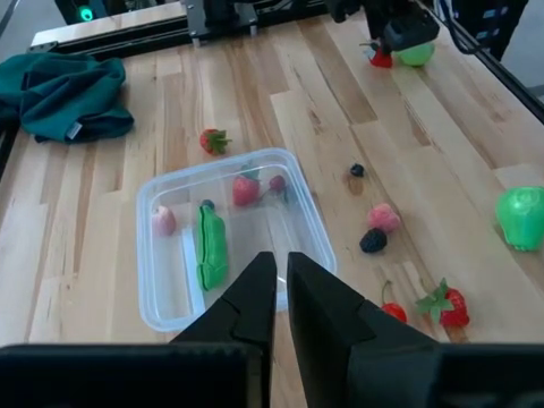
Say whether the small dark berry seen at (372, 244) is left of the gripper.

Nope.

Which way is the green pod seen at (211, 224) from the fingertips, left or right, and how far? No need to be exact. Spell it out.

Left: six centimetres.

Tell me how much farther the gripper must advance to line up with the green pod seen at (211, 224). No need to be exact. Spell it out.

Twenty-eight centimetres.

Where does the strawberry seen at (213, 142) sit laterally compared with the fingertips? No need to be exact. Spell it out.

Left: seven centimetres.

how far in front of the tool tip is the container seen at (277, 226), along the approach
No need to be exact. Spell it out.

Twenty-nine centimetres.

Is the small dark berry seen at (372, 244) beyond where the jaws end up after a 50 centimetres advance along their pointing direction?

Nope.

